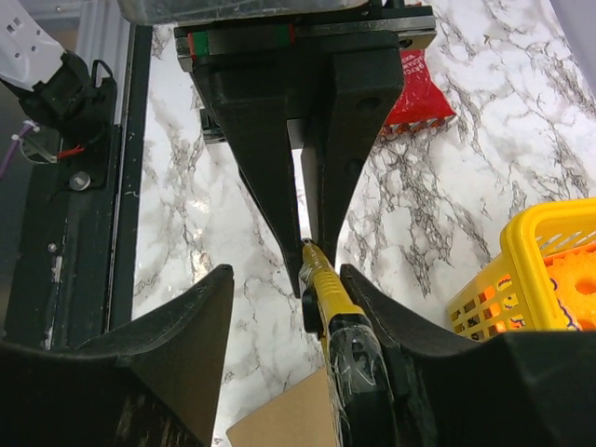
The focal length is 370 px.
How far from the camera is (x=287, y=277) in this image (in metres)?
0.480

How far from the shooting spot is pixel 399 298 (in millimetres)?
466

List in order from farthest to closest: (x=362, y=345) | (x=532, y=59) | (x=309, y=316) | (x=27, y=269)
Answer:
(x=532, y=59), (x=27, y=269), (x=309, y=316), (x=362, y=345)

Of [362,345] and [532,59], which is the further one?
[532,59]

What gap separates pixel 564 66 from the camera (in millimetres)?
592

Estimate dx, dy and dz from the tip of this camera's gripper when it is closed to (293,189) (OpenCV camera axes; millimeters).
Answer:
(3, -34, -4)

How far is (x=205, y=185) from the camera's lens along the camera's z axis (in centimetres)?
52.8

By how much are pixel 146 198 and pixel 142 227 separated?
0.145ft

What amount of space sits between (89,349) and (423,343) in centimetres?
6.6

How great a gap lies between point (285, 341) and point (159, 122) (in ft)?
1.259

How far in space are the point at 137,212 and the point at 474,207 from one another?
475mm

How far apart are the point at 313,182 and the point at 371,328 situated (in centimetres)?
8.6

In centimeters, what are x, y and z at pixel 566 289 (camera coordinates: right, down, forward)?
(22.3, 5.3, 30.2)

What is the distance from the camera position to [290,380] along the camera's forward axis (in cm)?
43.5

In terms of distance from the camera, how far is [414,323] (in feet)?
0.286

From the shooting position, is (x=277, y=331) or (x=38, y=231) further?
(x=38, y=231)

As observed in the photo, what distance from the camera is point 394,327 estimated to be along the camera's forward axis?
0.084m

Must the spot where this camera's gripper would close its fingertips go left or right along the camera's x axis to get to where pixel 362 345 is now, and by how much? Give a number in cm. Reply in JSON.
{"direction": "right", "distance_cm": 1.9}

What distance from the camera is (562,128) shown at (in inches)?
21.67

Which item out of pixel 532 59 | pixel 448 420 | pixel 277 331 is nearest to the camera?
pixel 448 420

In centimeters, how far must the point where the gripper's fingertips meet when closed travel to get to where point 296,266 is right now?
2.6

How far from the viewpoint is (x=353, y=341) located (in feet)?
0.248

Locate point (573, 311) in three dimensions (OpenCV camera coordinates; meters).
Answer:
(0.223, 0.070, 0.295)

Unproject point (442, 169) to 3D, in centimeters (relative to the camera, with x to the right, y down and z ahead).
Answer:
(20.7, -8.1, 52.9)

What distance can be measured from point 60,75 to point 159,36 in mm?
250

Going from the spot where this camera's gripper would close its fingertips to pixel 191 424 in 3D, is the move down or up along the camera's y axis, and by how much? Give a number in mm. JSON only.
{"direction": "down", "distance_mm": 32}

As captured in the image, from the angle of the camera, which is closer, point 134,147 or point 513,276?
point 513,276
